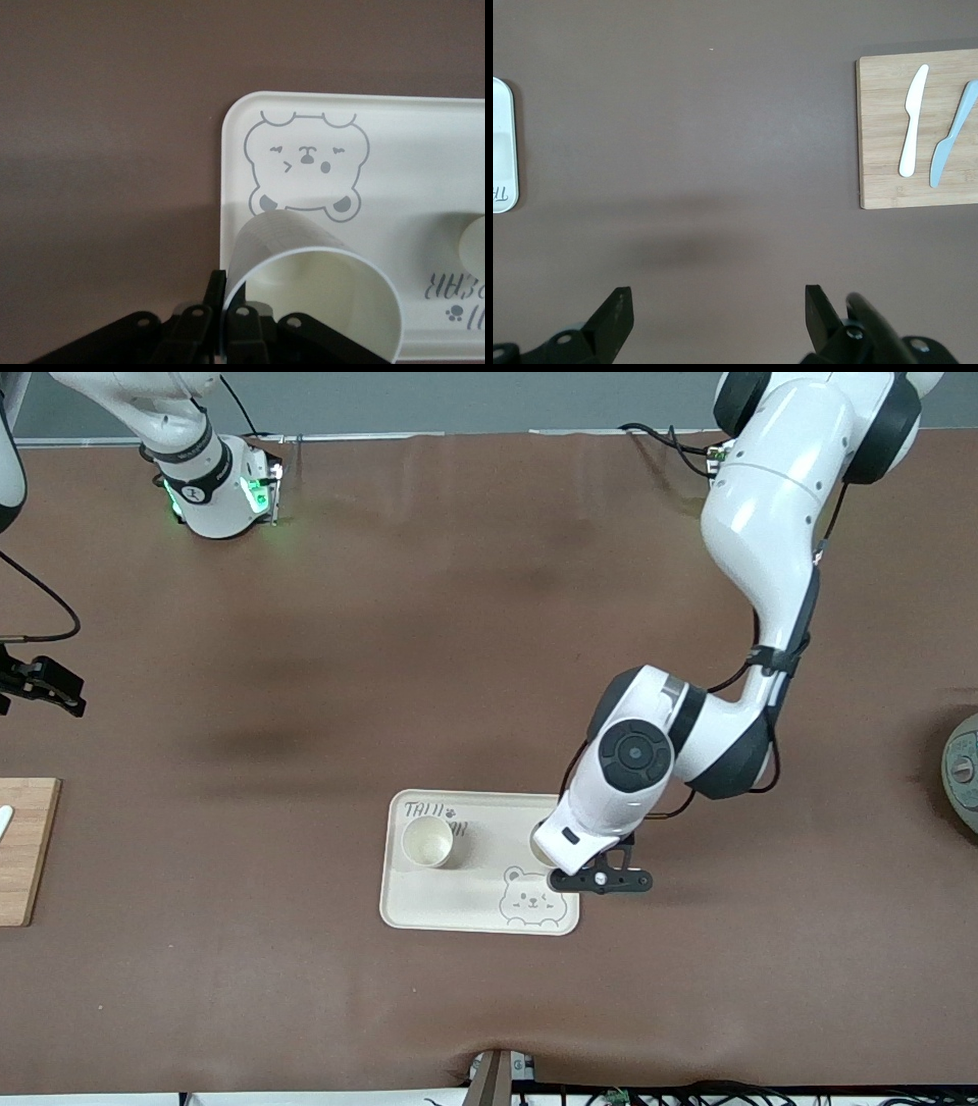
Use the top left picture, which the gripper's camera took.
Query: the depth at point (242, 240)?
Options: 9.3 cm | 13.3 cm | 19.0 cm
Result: 19.0 cm
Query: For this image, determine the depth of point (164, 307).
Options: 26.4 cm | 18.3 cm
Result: 26.4 cm
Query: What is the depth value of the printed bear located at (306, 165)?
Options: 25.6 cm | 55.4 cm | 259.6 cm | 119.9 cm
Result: 25.6 cm
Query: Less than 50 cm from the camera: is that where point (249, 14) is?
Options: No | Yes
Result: Yes
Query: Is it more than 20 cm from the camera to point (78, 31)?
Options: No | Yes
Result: Yes
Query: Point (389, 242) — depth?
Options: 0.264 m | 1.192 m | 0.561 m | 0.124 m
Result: 0.264 m
